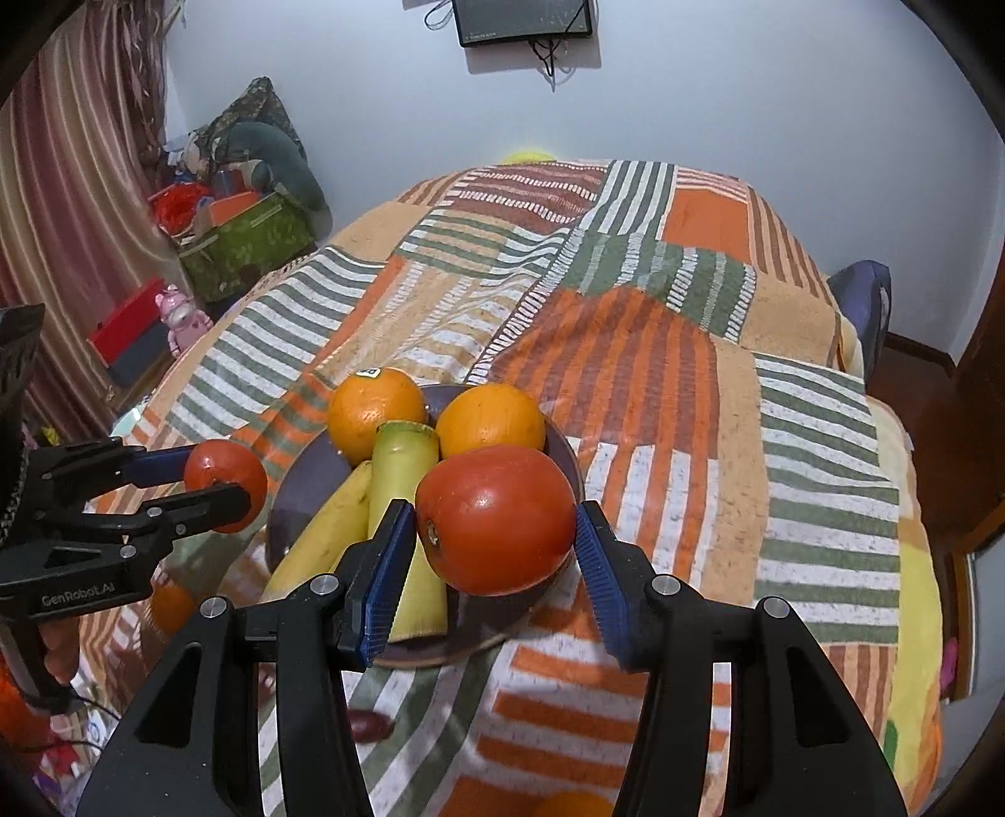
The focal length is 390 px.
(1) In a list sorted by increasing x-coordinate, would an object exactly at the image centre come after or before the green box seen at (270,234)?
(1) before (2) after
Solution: 2
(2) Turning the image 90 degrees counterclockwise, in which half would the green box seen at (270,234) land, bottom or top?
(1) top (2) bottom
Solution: 2
